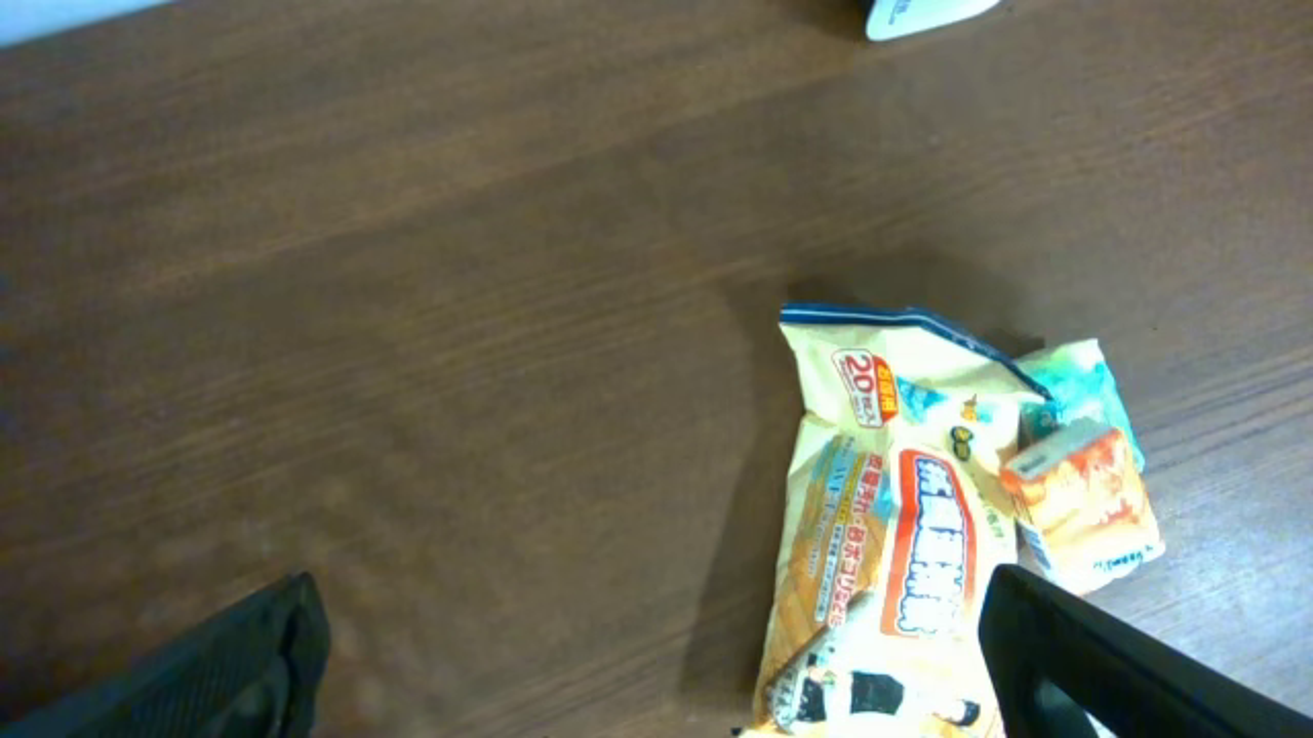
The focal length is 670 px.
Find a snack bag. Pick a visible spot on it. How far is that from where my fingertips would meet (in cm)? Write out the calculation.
Where the fingertips would meet: pixel (653, 606), depth ≈ 9.5 cm
Snack bag: pixel (899, 536), depth ≈ 29.3 cm
Ahead = object depth − fingertip depth = 29.3 − 9.5 = 19.8 cm
Right of the fingertips ≈ 10.7 cm
Down from the fingertips ≈ 3.9 cm
Distance = √(ahead² + right² + down²) = √(19.8² + 10.7² + 3.9²) = 22.8 cm
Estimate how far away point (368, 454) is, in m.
0.338
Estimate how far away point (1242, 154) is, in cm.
38.8
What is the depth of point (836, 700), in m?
0.295
